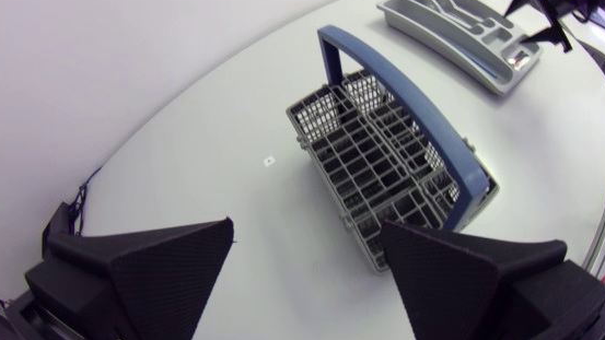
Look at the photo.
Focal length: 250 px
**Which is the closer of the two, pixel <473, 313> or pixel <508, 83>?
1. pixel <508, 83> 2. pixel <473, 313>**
2

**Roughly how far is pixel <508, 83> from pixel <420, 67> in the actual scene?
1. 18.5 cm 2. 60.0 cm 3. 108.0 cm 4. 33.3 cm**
1

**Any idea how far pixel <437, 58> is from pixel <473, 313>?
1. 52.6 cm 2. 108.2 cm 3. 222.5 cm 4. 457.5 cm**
1

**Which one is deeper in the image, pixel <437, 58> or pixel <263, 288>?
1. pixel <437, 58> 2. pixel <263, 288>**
1

